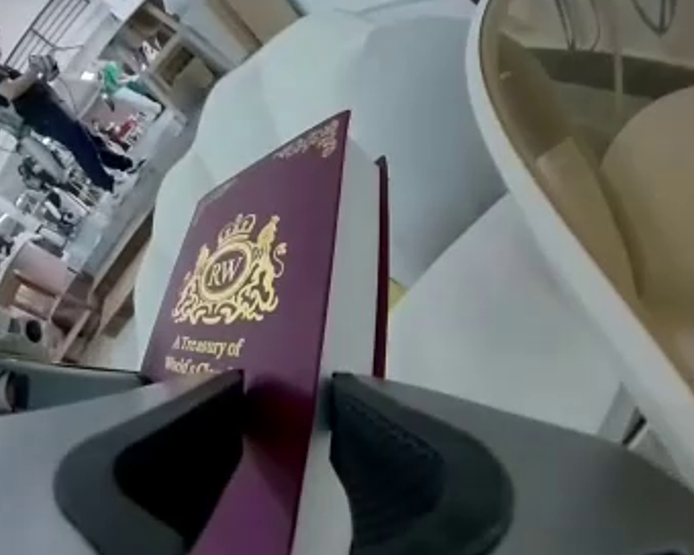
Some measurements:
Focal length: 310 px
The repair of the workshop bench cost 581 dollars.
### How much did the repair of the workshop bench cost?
581 dollars

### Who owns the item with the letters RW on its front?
The photo can't tell us that.

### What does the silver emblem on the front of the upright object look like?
The emblem is gold rather than silver, and it shows a crown above an oval flanked by two animal figures.

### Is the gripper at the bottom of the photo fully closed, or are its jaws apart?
The gripper is partly open, with its jaws apart.

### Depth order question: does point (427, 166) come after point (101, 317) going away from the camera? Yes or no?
No

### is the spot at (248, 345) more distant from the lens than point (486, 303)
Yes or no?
No

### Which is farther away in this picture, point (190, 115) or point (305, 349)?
Point (190, 115) is further.

